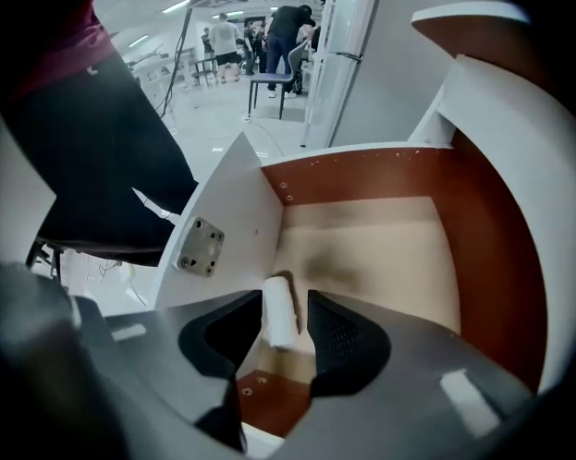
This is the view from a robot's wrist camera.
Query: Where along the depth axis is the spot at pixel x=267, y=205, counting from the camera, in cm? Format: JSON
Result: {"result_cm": 20.8}
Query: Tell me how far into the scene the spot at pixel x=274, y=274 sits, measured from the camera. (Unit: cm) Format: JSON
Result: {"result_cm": 21.5}
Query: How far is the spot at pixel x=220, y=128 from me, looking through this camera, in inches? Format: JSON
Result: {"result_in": 46.9}
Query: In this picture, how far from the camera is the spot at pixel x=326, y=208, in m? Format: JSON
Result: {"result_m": 0.238}
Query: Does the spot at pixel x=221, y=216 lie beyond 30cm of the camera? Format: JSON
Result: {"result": false}
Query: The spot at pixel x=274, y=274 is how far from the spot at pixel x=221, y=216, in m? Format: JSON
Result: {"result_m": 0.131}
